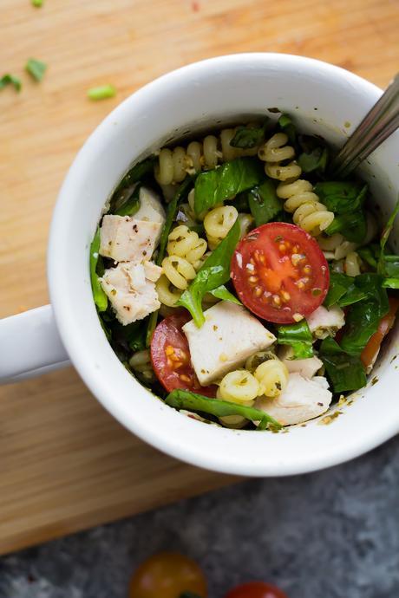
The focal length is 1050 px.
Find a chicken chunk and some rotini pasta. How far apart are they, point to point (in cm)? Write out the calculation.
Chicken chunk: pixel (225, 341), depth ≈ 26.9 cm
Rotini pasta: pixel (197, 157), depth ≈ 27.3 cm
Offset in the image plane ≈ 4.8 cm
Depth offset = 27.3 − 26.9 = 0.4 cm
Straight-line distance = √(offset in the image plane² + depth offset²) = √(4.8² + 0.4²) = 4.8 cm
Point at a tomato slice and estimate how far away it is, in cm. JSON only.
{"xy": [280, 272], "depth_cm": 27.0}
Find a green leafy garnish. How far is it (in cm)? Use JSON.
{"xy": [218, 407], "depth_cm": 26.2}
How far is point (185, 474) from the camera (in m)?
0.33
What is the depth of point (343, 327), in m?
0.28
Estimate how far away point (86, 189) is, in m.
0.24
